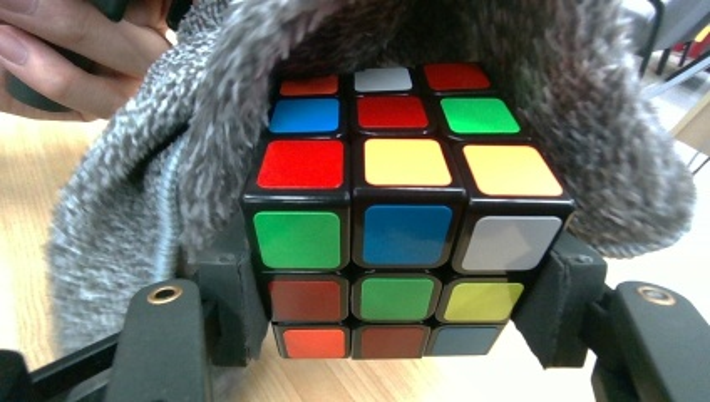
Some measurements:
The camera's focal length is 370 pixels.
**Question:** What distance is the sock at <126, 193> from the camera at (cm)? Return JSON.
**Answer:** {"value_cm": 12.6}

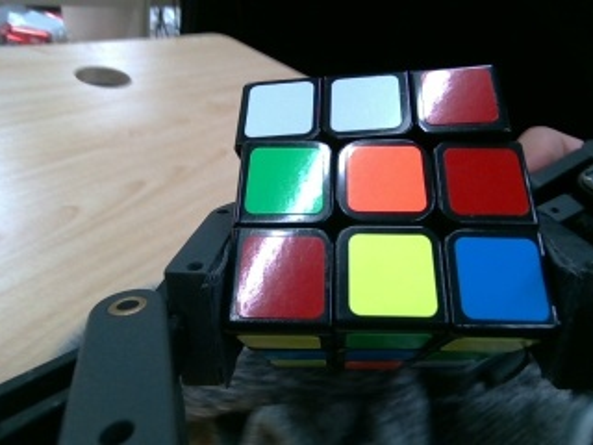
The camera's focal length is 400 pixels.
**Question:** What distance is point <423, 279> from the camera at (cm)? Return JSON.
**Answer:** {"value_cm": 7.8}

